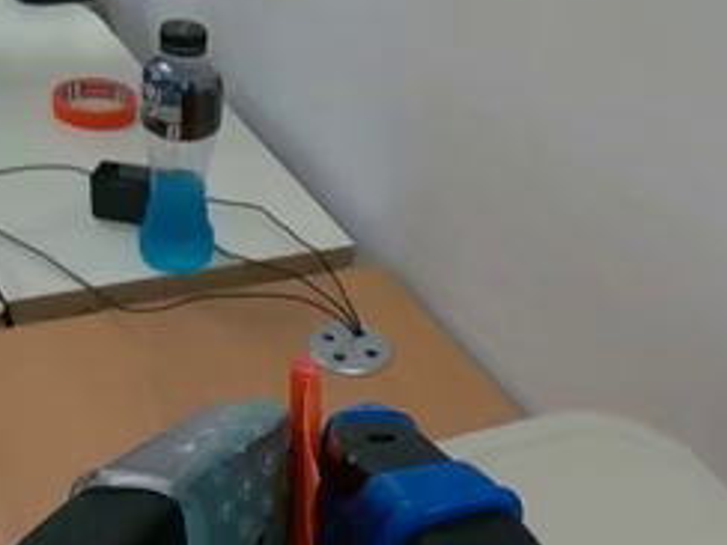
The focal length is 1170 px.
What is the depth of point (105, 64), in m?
1.377
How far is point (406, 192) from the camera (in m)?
1.085
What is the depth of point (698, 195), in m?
0.778
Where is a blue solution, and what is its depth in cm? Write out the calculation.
Location: (177, 233)
Edges: (177, 171), (177, 272)
Apparent size = 272 - 171 = 101 px
Physical size: about 9.2 cm
Distance from the camera = focal length * physical size / apparent size = 1170 * 9.2 / 101 = 106.6 cm
